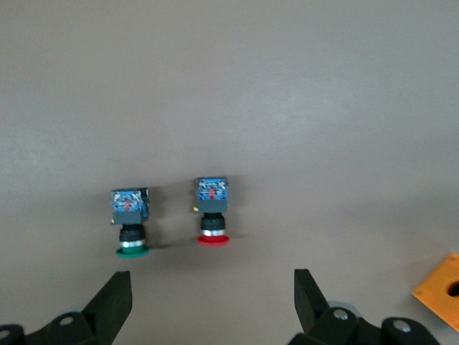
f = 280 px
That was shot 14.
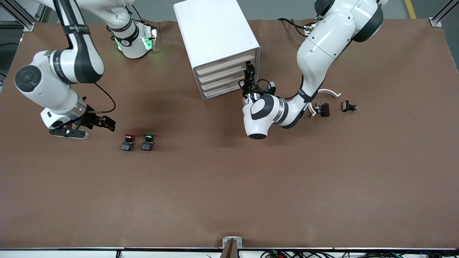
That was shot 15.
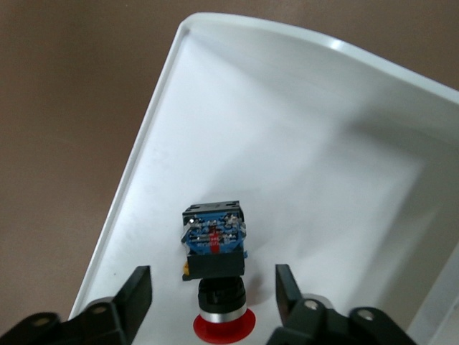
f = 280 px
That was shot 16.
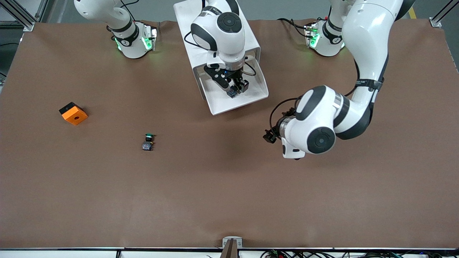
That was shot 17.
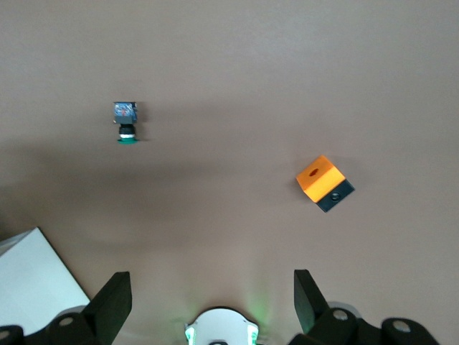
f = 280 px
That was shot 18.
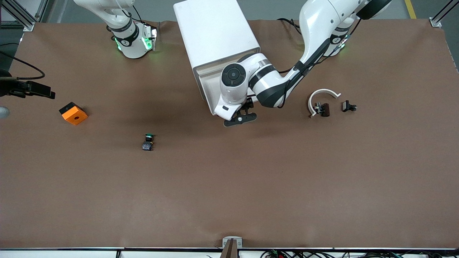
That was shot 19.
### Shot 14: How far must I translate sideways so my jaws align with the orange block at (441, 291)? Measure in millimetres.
253mm to the right.

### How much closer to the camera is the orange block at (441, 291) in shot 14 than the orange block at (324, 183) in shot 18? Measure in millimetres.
193mm.

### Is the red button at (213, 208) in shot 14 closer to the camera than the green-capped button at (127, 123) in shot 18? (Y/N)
Y.

